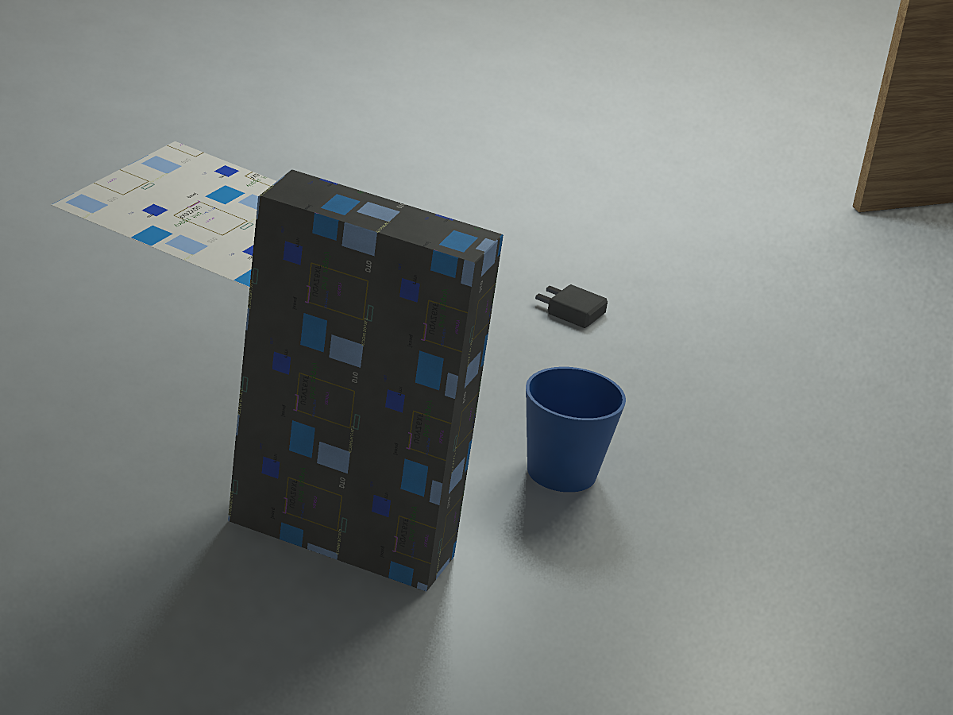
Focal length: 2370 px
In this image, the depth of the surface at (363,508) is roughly 1.91 meters.
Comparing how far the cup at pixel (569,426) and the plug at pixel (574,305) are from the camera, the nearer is the cup.
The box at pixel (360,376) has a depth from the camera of 1.85 meters.
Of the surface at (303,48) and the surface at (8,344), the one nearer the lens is the surface at (8,344).
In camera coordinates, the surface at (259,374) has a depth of 1.89 meters.
